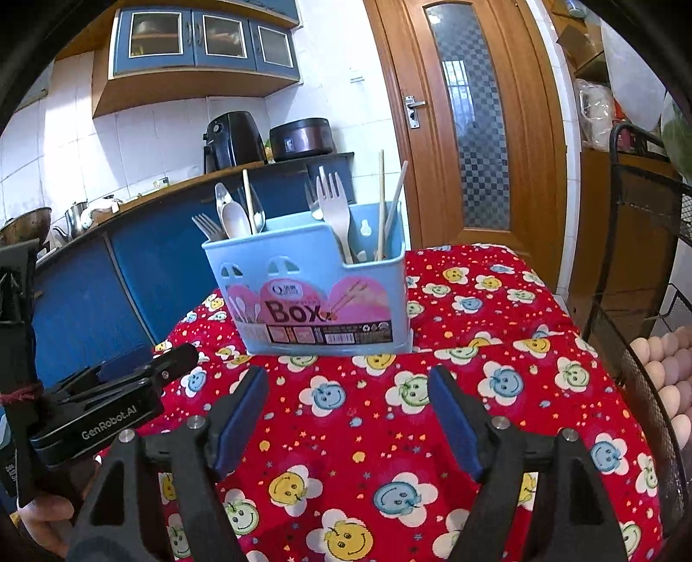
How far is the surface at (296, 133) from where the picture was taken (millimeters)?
Approximately 1066 mm
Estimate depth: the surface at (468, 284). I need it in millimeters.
Approximately 341 mm
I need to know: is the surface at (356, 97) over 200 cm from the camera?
No
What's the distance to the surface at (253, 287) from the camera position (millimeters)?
Approximately 233 mm
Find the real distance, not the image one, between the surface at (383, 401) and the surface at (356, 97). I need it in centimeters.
Approximately 148.3 cm
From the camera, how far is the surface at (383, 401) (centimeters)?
Approximately 19.9 cm
